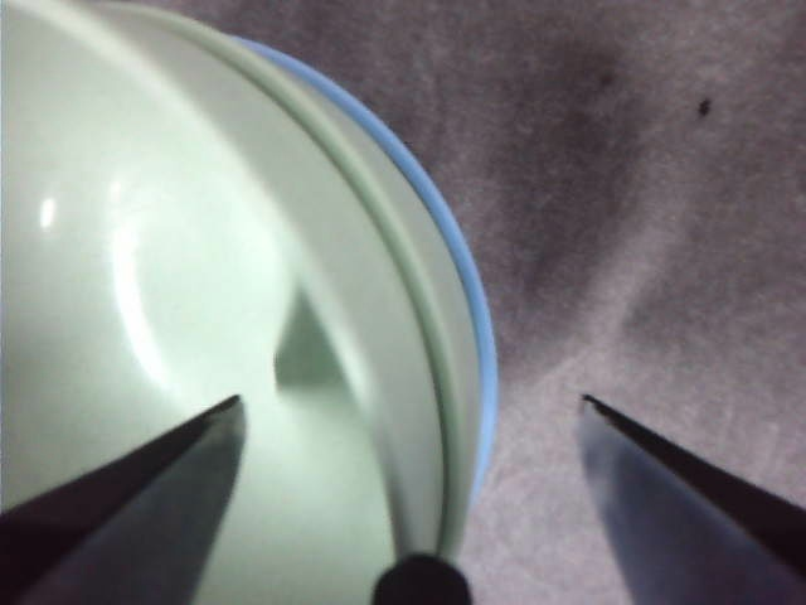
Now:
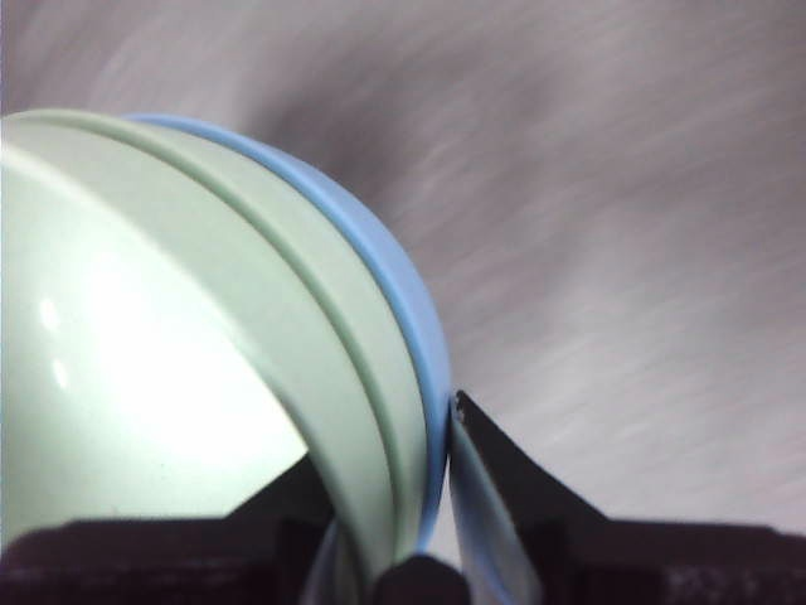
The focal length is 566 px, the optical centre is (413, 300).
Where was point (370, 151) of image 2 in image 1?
out of view
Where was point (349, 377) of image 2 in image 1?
moved
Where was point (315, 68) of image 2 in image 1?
out of view
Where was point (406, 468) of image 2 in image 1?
moved
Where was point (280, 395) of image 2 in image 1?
moved
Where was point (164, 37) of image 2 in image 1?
out of view
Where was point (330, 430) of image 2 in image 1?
moved
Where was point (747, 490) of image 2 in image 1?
out of view
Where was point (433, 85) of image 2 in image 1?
out of view
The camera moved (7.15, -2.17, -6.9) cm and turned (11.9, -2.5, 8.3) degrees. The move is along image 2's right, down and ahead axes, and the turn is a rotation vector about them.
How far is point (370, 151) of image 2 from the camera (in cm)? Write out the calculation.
Match in image 1: out of view, so can't triangulate
Depth by eye ~ 20.8 cm
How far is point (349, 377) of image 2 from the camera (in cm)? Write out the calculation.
Match in image 1: it moved, so can't triangulate
Depth by eye ~ 8.8 cm
